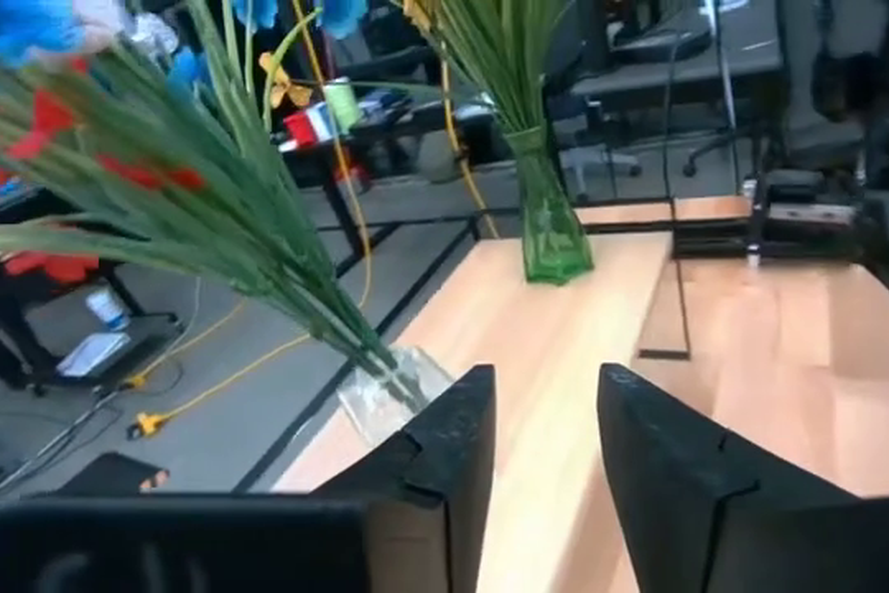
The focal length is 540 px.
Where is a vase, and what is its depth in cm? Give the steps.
Pixel: (557, 256)
Endpoints: (535, 126), (561, 284)
Size in the image = √((561 - 535)² + (284 - 126)²) = 160 px
Actual size ≈ 13.2 cm
Distance = focal length × actual size / size in the image = 540 × 13.2 / 160 = 44.5 cm
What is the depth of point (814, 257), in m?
0.620
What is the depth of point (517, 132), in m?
0.390
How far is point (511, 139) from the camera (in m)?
0.395
